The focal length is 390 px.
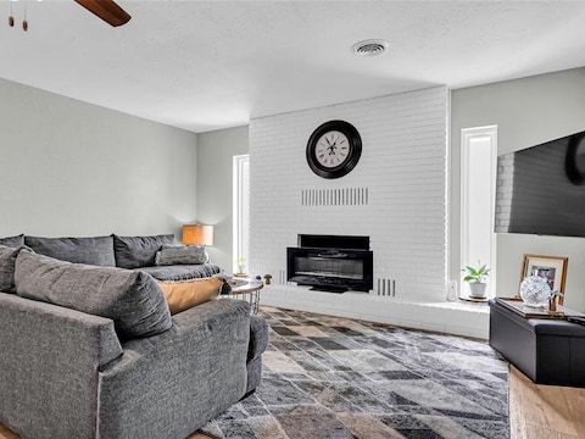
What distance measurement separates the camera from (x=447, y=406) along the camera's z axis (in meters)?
2.37

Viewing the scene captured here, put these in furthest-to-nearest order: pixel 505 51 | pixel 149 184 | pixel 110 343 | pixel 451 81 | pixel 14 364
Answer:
pixel 149 184
pixel 451 81
pixel 505 51
pixel 14 364
pixel 110 343

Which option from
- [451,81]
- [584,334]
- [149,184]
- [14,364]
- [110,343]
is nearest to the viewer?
[110,343]

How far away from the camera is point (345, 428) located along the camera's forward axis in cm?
206

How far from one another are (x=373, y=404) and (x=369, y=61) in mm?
2762

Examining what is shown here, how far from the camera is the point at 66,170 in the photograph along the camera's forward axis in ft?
13.9

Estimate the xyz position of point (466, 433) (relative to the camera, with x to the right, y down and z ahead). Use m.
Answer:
(0.87, 1.09, 2.08)

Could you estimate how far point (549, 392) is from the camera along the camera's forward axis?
2.67 metres

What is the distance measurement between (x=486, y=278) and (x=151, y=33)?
12.8 feet

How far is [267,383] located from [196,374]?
857 millimetres

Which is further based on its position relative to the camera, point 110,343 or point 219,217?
point 219,217

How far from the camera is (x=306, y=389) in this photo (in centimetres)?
250

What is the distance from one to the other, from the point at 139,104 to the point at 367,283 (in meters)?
3.45

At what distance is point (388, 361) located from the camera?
3.08 m

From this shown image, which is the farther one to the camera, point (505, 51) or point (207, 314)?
point (505, 51)

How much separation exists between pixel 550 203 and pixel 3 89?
4.98 meters

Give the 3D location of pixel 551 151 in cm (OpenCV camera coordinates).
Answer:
(193, -51, 313)

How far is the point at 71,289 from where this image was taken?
164 centimetres

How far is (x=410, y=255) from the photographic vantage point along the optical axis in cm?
441

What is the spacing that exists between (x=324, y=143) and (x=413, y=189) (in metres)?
1.22

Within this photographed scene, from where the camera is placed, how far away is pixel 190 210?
606cm

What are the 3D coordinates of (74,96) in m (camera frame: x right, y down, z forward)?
(-2.49, -1.40, 4.26)

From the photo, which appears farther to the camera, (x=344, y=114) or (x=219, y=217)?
(x=219, y=217)
